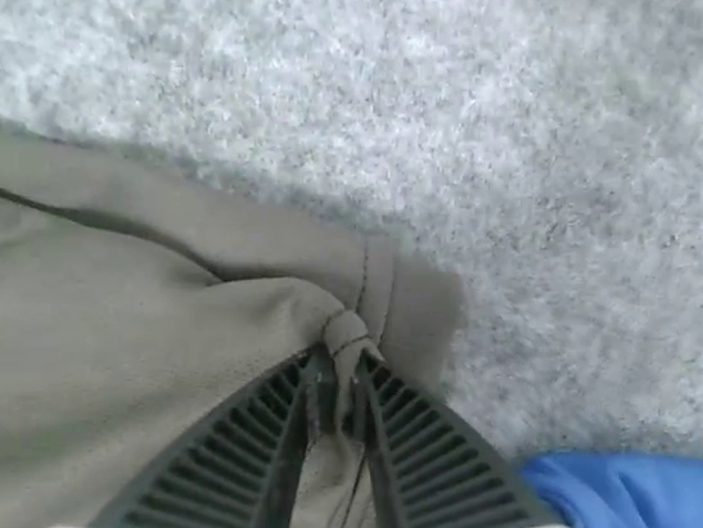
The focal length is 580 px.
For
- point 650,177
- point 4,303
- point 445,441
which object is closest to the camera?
point 445,441

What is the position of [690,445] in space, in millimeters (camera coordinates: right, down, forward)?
(105, 56, 179)

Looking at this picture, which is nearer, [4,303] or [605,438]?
[4,303]

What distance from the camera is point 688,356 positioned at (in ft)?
0.571

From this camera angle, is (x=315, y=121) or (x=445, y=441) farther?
(x=315, y=121)

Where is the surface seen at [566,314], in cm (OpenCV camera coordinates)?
(6.2, 1.4, 16.7)

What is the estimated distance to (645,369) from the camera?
6.80 inches

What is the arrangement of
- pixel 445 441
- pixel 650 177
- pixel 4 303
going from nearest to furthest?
1. pixel 445 441
2. pixel 4 303
3. pixel 650 177

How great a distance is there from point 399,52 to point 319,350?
3.11 inches

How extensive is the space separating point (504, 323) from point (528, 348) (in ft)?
0.036

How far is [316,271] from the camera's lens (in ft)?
0.464

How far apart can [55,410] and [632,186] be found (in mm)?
160

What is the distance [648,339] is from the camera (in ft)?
0.562

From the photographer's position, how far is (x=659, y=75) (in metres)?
0.160

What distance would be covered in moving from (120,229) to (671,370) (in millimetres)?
159

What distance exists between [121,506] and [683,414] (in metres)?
0.164

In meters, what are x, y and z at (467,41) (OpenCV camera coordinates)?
(0.030, -0.058, 0.153)

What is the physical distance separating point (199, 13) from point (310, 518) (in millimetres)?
127

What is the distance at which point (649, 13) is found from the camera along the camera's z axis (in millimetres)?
158

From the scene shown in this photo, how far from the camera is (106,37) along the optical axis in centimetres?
14.2

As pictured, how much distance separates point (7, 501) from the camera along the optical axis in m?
0.139

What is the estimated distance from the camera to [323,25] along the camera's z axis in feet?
0.485

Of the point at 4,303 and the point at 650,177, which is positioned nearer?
the point at 4,303
